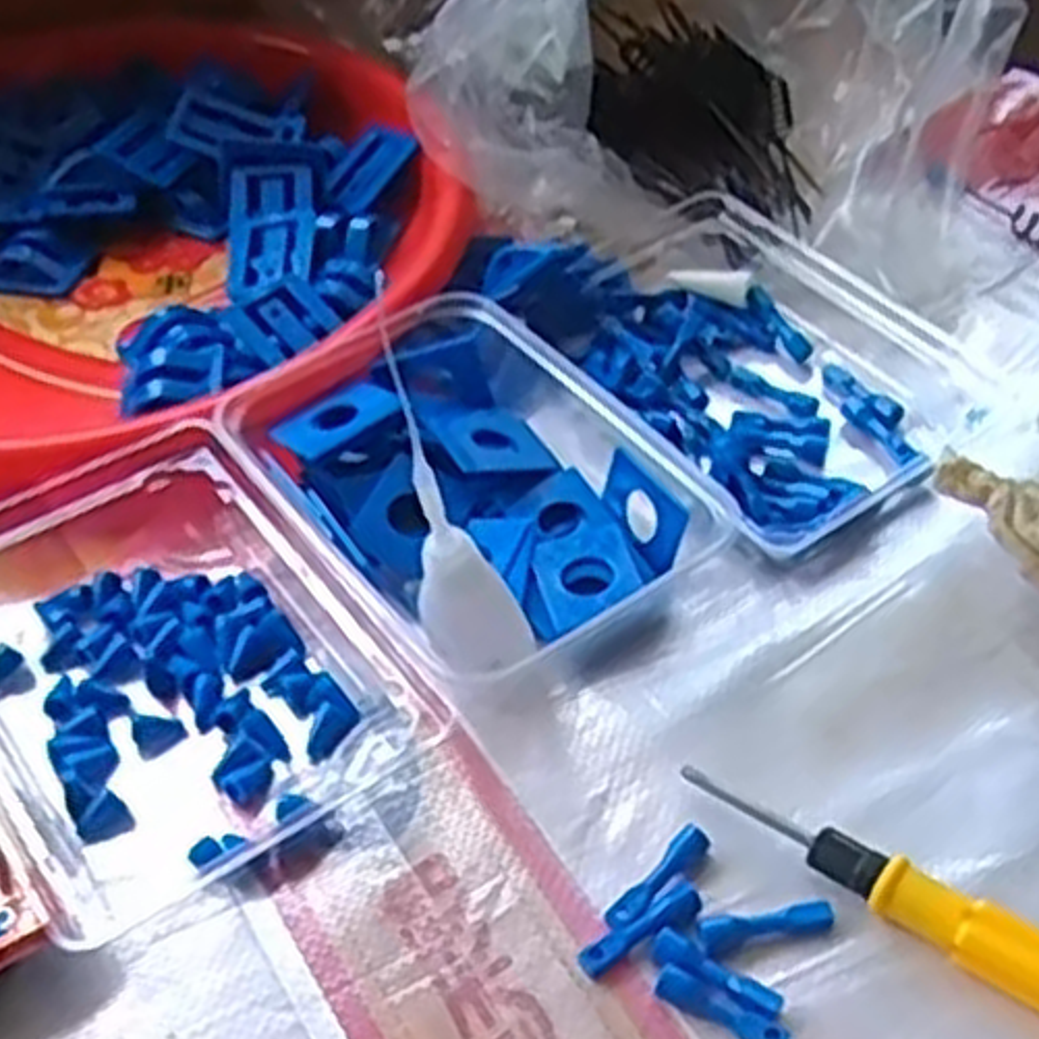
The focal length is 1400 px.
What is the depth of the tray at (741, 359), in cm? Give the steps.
Endpoints: (523, 245), (837, 532)
Real size ≈ 16.0 cm
Size in pixels = √((837 − 523)² + (532 − 245)²) = 425 px
Depth = focal length × real size ÷ size in pixels = 1400 × 16.0 ÷ 425 = 52.7 cm
